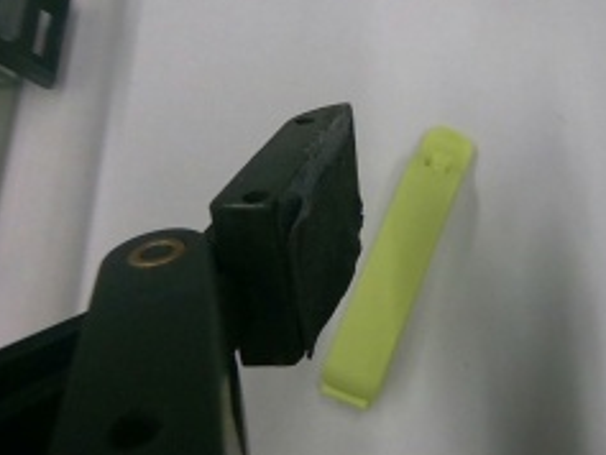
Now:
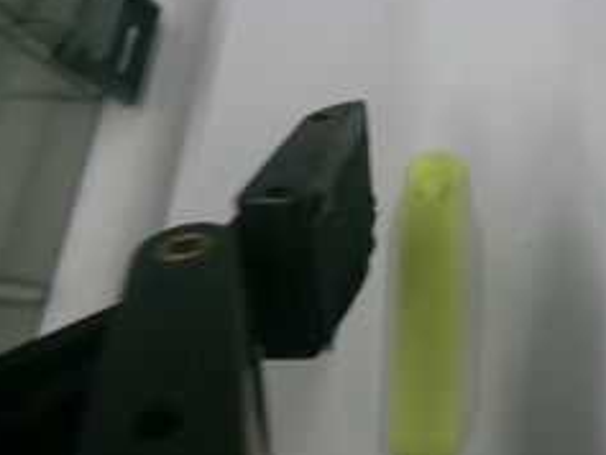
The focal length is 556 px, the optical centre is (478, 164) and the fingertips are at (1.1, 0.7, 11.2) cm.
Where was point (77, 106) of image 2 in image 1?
out of view
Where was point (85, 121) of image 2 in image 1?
[5, 106]
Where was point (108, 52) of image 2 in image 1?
[19, 34]
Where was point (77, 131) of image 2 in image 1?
out of view
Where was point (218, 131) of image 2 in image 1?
[141, 108]
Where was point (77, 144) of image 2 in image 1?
out of view
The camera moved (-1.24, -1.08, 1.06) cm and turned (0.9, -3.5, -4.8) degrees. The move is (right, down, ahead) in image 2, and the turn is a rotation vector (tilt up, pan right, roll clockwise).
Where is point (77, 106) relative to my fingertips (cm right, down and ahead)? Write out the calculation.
In image 1: out of view, so can't triangulate
Depth by eye ≈ 12.3 cm
Right of the camera = (x - centre x) * depth / focal length = (77 - 478) * 12.3 / 556 = -8.9 cm
Down from the camera = (y - centre y) * depth / focal length = (106 - 164) * 12.3 / 556 = -1.3 cm
From the fingertips = (right, down, depth) - fingertips = (-8.9, -1.3, 12.3) - (1.1, 0.7, 11.2) = (-10.0, -2.0, 1.1) cm
Would the fingertips close on that exact spot? no
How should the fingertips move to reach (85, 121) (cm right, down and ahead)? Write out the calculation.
In image 1: (5, 106)
Lens distortion: small
Corrected for the turn = (5, 106) rotated by (-0.9, 3.5, 4.8) degrees = (67, 81)
Shift in y = 81 - 121 = -40 px
Pixels from centre = 81 - 164 = -83 px
Depth = (focal length * move down - pixels from centre * move ahead) / shift = (556 * (-1.08) - (-83) * 1.06) / (-40) = (-600.48 - (-87.98)) / (-40) = -512.5 / (-40) = 12.8 cm
Right of the camera ≈ -9.2 cm
Down from the camera ≈ -1.0 cm
From the fingertips = (right, down, depth) - fingertips = (-9.2, -1.0, 12.8) - (1.1, 0.7, 11.2) = (-10.3, -1.7, 1.6) cm
Would the fingertips close on that exact spot? no
